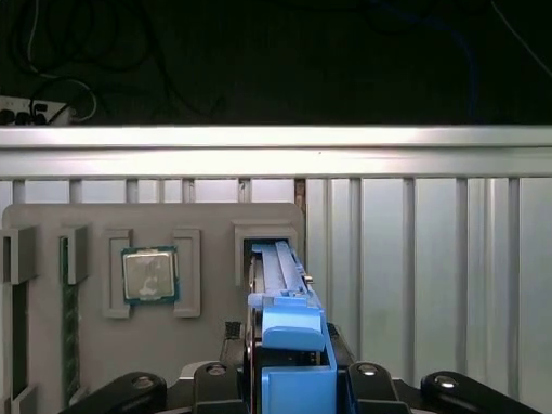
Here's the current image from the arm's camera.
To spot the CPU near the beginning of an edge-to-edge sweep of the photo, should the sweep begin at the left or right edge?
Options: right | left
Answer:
left
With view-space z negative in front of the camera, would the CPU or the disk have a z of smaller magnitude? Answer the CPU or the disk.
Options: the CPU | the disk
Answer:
the disk
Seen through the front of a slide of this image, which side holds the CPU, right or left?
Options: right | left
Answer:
left
